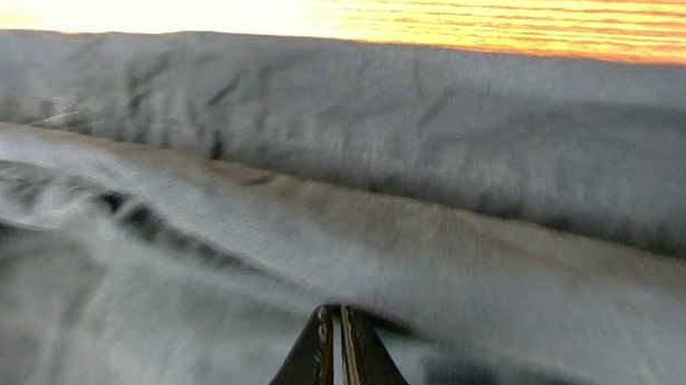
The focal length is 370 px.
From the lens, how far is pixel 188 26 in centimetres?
15.4

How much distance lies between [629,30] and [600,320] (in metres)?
0.086

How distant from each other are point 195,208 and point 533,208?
116mm

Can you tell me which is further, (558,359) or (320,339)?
(558,359)

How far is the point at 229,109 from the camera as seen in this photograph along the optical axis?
0.482ft

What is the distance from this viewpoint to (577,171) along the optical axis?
0.109 meters

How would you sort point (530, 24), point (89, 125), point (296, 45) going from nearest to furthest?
point (530, 24)
point (296, 45)
point (89, 125)

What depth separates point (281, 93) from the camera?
5.53 inches

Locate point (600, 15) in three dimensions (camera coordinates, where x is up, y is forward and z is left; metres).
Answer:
(0.055, 0.110, -0.079)

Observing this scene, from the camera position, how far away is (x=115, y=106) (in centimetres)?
16.4

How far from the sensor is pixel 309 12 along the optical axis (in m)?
0.138

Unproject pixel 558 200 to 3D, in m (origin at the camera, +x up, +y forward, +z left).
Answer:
(-0.002, 0.111, -0.066)

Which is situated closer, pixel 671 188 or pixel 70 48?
pixel 671 188

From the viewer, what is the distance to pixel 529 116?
0.376 feet

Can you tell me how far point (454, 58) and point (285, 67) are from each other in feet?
0.205

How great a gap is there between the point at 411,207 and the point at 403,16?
6.7cm

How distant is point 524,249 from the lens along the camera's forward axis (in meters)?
0.107

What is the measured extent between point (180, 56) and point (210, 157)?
4.6 cm

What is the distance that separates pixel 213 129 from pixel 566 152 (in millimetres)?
128

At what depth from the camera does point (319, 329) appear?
77 millimetres

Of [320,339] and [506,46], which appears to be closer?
[320,339]

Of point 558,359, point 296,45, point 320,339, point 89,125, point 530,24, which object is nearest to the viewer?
point 320,339

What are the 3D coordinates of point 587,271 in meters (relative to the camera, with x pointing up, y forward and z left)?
(-0.022, 0.100, -0.068)
